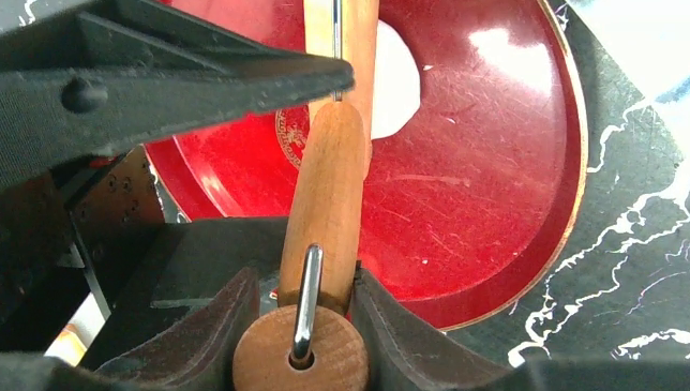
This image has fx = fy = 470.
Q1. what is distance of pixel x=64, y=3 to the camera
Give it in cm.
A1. around 34.5 centimeters

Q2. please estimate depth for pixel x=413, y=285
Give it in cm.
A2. around 34.1 centimeters

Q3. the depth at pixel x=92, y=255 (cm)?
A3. around 14.2 centimeters

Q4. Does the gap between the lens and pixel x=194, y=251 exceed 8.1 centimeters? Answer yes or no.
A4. yes

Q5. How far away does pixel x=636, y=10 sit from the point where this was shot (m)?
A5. around 0.197 meters

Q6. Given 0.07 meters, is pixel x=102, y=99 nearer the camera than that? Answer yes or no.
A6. no

